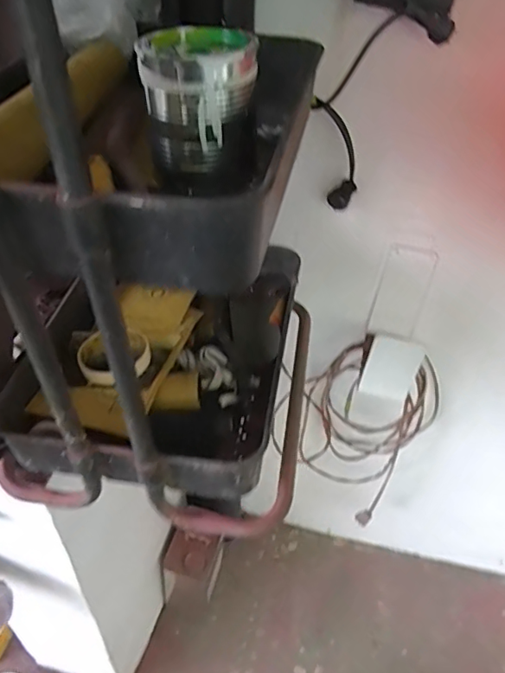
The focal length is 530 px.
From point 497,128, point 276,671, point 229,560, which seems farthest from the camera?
point 229,560

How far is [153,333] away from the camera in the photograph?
0.717 meters

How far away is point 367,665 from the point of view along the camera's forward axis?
50.79 inches

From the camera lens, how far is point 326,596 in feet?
4.624

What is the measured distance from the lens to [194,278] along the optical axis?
1.187 ft

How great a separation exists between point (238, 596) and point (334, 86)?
1234 millimetres

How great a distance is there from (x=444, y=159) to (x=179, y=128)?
52.6 centimetres

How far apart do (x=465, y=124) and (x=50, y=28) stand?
67.6 cm

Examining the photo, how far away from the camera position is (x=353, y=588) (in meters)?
1.422

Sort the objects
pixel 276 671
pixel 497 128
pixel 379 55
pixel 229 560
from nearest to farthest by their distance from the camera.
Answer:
pixel 379 55, pixel 497 128, pixel 276 671, pixel 229 560

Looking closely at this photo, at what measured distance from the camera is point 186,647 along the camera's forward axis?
1.318 meters

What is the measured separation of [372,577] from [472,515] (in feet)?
1.049

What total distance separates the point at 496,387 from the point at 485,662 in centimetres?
72.0

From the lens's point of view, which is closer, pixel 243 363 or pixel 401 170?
pixel 243 363

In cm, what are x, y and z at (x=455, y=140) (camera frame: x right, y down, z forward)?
(30.3, -29.3, 79.4)

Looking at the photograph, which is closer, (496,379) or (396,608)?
(496,379)

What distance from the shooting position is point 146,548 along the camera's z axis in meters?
1.123

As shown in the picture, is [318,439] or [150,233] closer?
[150,233]

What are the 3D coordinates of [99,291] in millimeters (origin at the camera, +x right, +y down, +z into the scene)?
(-105, -31, 364)

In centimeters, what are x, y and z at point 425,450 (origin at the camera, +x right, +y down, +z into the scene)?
(41.3, 27.1, 126.5)

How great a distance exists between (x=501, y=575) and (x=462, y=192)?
1148 millimetres

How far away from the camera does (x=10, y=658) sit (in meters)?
1.289

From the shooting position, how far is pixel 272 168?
0.346m
